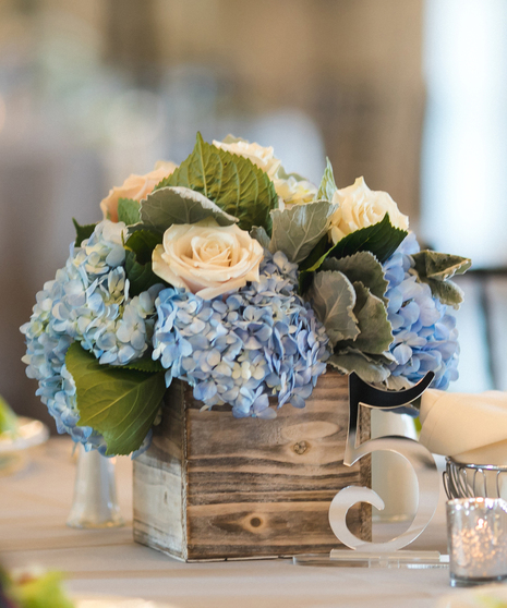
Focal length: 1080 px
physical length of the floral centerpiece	29.5 cm.
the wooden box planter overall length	16.0 cm.
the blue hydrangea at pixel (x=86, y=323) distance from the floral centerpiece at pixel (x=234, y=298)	10.0 cm.
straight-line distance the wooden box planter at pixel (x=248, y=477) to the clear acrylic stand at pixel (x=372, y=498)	8.4 cm.
